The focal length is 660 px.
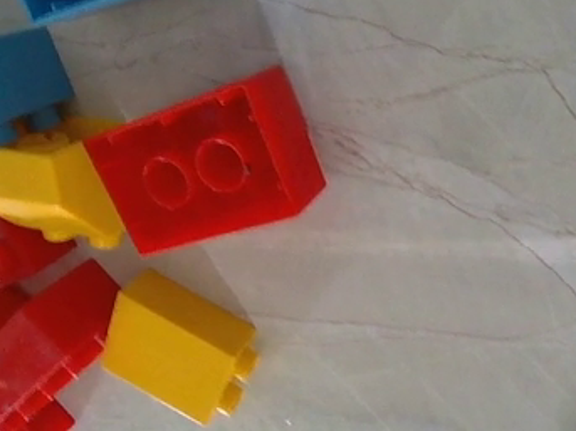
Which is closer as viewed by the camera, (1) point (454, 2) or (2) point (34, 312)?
(1) point (454, 2)

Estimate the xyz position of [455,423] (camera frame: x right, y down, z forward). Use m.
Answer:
(0.049, 0.060, 0.183)

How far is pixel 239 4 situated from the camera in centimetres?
16.1

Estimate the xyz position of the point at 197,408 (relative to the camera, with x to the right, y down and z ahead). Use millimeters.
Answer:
(-27, 58, 198)

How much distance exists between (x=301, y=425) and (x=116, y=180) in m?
0.097

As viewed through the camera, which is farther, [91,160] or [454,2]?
[91,160]

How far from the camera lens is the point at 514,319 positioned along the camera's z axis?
0.537 ft

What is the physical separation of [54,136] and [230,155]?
0.185 feet

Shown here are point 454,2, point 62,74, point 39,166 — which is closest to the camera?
point 454,2

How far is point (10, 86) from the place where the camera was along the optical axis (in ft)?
0.558

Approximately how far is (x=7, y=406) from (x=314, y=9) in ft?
0.488

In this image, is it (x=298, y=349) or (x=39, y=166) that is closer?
(x=39, y=166)

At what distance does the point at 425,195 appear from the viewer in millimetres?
161

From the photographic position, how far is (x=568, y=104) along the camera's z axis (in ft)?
0.459

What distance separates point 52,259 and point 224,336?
0.185 ft

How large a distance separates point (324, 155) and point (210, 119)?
0.031 metres

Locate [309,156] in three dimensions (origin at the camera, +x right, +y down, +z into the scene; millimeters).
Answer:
(6, -14, 159)

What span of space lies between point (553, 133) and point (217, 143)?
75 millimetres

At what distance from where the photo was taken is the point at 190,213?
16.2 cm

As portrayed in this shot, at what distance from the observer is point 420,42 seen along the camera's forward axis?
14.7cm

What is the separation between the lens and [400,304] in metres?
0.175

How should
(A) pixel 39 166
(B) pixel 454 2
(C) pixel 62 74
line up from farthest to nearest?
(C) pixel 62 74 > (A) pixel 39 166 > (B) pixel 454 2

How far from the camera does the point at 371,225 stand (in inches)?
6.67
